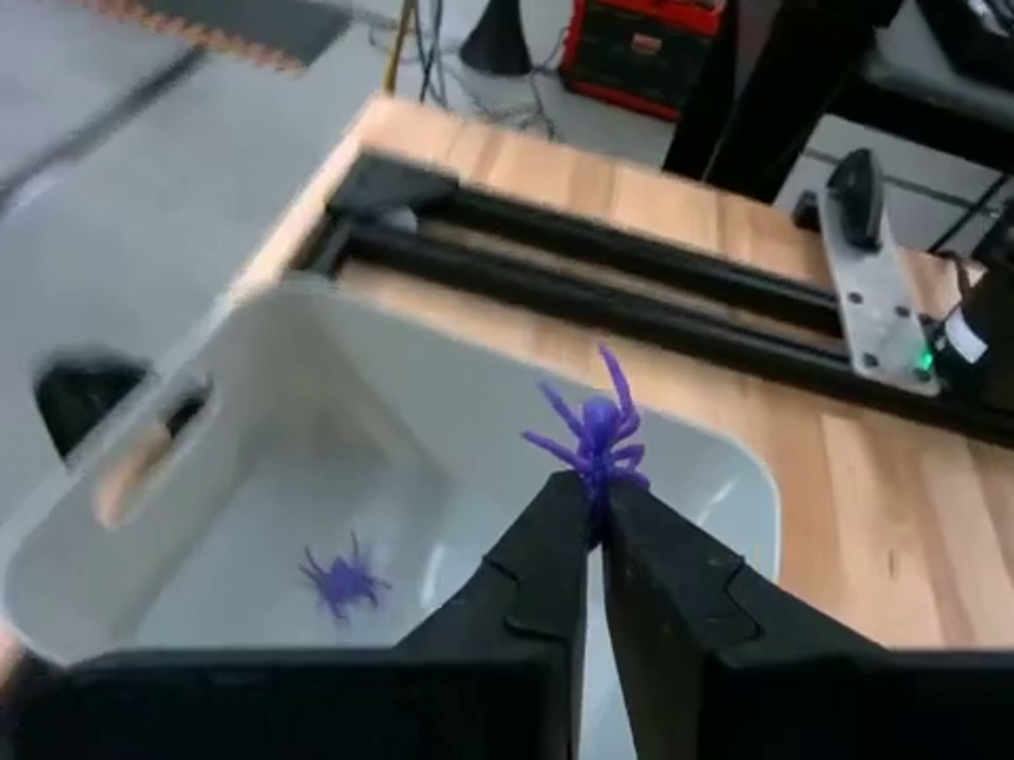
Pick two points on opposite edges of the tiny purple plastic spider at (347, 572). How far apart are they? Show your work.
True size ≈ 2.0 cm
Edges: (319, 592), (366, 560)
Size in the image = sqrt((366 - 319)^2 + (592 - 560)^2) = 57 px
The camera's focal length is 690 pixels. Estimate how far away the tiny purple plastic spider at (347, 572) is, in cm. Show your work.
Depth = focal length * true size / size in the image = 690 * 2.0 / 57 = 24.2 cm
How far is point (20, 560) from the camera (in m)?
0.167
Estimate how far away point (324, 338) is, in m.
0.258
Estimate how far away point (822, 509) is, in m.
0.328
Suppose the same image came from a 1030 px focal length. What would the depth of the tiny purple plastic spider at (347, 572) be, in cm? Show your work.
Depth = focal length * true size / size in the image = 1030 * 2.0 / 57 = 36.1 cm
